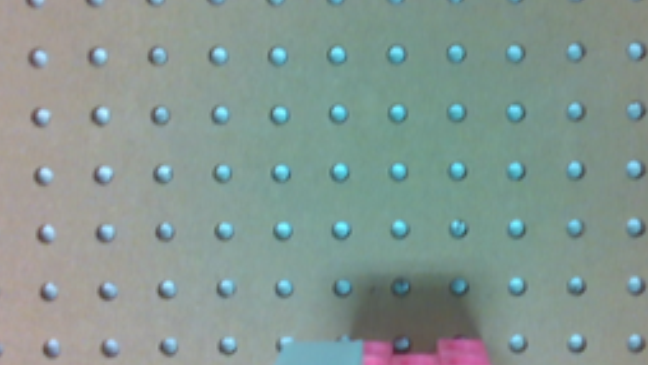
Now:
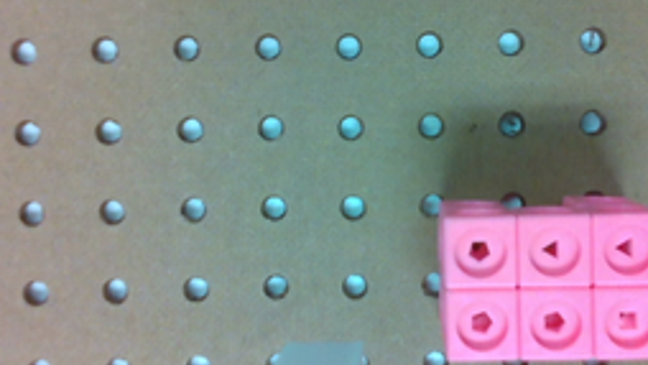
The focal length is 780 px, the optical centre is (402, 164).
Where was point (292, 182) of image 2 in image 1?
[241, 327]
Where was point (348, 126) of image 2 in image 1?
[282, 286]
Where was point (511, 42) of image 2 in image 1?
[400, 227]
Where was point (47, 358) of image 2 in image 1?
out of view
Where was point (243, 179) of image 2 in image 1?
[206, 326]
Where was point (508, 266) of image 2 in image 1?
out of view
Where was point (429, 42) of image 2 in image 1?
[342, 226]
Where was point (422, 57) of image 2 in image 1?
[336, 239]
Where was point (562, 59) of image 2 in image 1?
[437, 241]
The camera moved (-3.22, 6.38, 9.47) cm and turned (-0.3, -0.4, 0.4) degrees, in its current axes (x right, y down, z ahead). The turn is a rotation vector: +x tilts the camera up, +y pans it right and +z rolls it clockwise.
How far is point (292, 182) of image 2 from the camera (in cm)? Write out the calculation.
Same point in image 1: (241, 327)
Lens distortion: small
Without the rotation = (241, 327) rotated by (0.3, 0.4, -0.4) degrees = (248, 324)
Shift in y = 324 − 182 = 142 px
Pixels from centre = 324 − 164 = 160 px
Depth = (focal length × move down − pixels from centre × move ahead) ÷ shift = (780 × 6.38 − 160 × 9.47) ÷ 142 = (4976.4 − 1515.2) ÷ 142 = 3461.2 ÷ 142 = 24.4 cm
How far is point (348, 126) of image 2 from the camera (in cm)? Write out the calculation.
Same point in image 1: (282, 286)
Lens distortion: small
Without the rotation = (282, 286) rotated by (0.3, 0.4, -0.4) degrees = (289, 283)
Shift in y = 283 − 126 = 157 px
Pixels from centre = 283 − 164 = 119 px
Depth = (focal length × move down − pixels from centre × move ahead) ÷ shift = (780 × 6.38 − 119 × 9.47) ÷ 157 = (4976.4 − 1126.93) ÷ 157 = 3849.47 ÷ 157 = 24.5 cm
